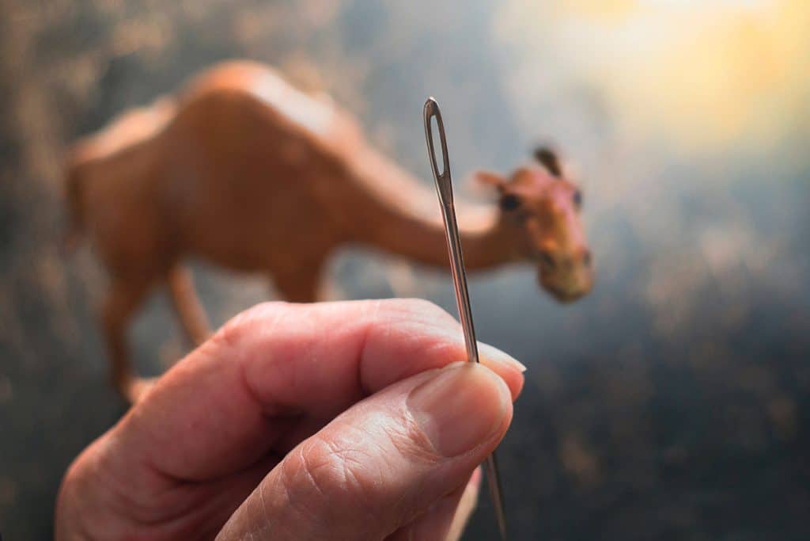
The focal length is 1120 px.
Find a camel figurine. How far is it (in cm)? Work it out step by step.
Location: (284, 200)
Opposite edges: (66, 188), (576, 215)
Span in the image = sqrt((576 - 66)**2 + (215 - 188)**2) = 511 px
Actual span ~ 13.5 cm
Depth = focal length * actual span / span in the image = 1120 * 13.5 / 511 = 29.6 cm
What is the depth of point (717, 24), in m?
0.257
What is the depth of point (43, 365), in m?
0.344
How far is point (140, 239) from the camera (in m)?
0.320
